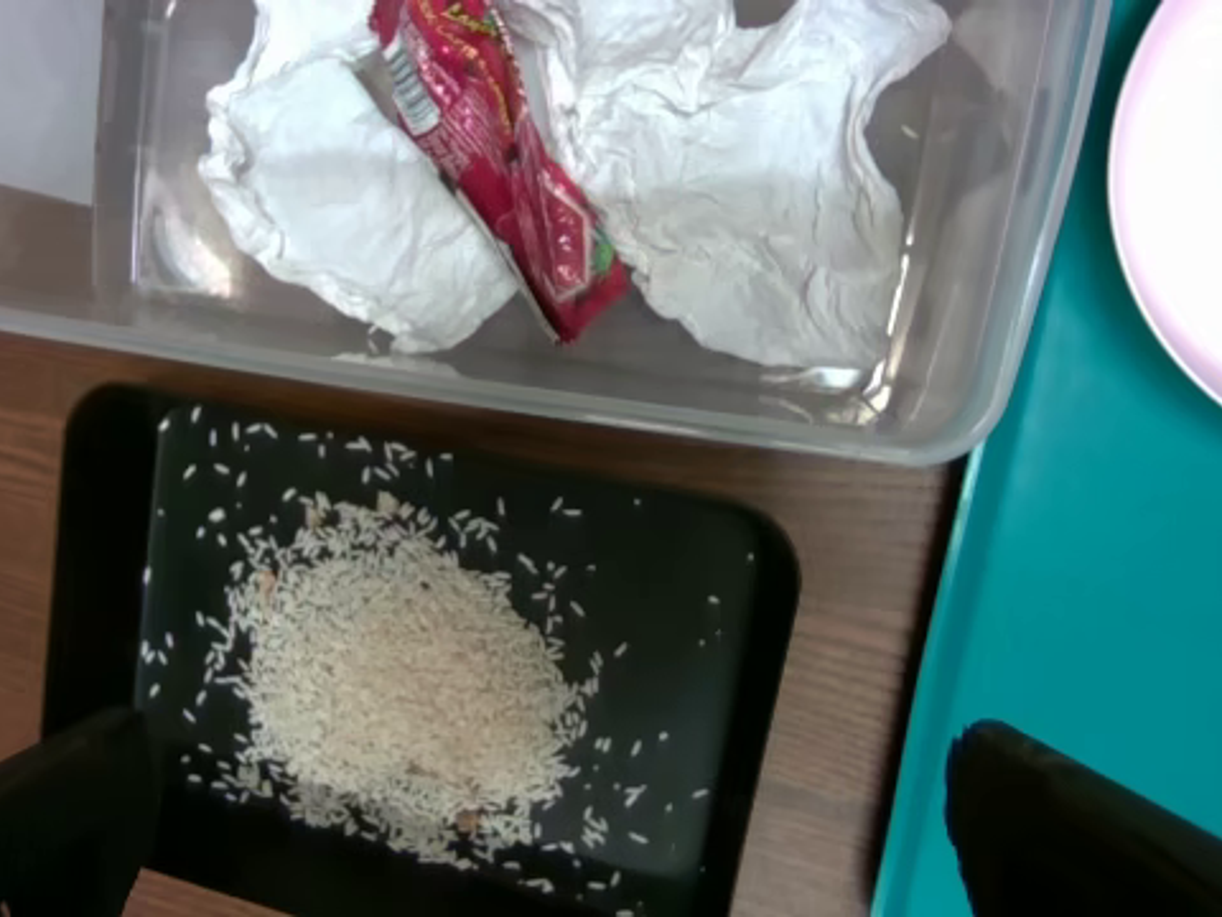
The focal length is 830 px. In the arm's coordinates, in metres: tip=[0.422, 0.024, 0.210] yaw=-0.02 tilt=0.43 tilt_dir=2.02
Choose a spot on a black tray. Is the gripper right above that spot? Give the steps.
Black tray: at (675, 548)
Spot straight below the gripper: (669, 510)
Error right in the picture ≈ 0.002 m
Error up in the picture ≈ -0.014 m
Picture right, in the arm's axes = (cos(yaw), sin(yaw)) = (cos(-0.02), sin(-0.02)) = (1.000, -0.020)
Picture up, in the arm's axes = (-sin(yaw), cos(yaw)) = (0.020, 1.000)
Move = error right · picture right + error up · picture up = 0.002 · (1.000, -0.020) + (-0.014) · (0.020, 1.000) = (0.002, -0.014) m
Goal = tip + move = (0.422, 0.024) + (0.002, -0.014) = (0.424, 0.010) m
Distance to move = √(0.002² + (-0.014)²) = 0.014 m
Lined up (within 0.02 m)? 0.014 < 0.02, so yes
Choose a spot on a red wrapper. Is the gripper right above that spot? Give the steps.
Red wrapper: at (456, 77)
Spot straight below the gripper: (669, 510)
Error right in the picture ≈ -0.070 m
Error up in the picture ≈ 0.144 m
Picture right, in the arm's axes = (cos(yaw), sin(yaw)) = (cos(-0.02), sin(-0.02)) = (1.000, -0.020)
Picture up, in the arm's axes = (-sin(yaw), cos(yaw)) = (0.020, 1.000)
Move = error right · picture right + error up · picture up = -0.070 · (1.000, -0.020) + 0.144 · (0.020, 1.000) = (-0.067, 0.145) m
Goal = tip + move = (0.422, 0.024) + (-0.067, 0.145) = (0.355, 0.169) m
Distance to move = √((-0.067)² + 0.145²) = 0.160 m
Lined up (within 0.02 m)? 0.160 ≥ 0.02, so no
